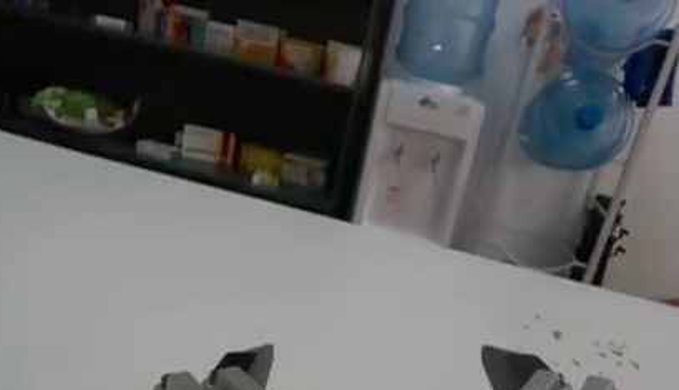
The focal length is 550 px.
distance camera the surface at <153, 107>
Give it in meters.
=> About 2.05 meters.
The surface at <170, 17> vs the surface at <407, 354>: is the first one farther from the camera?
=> Yes.
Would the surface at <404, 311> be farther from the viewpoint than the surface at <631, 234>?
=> No.
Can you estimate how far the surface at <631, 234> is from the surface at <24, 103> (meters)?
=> About 2.18 meters.
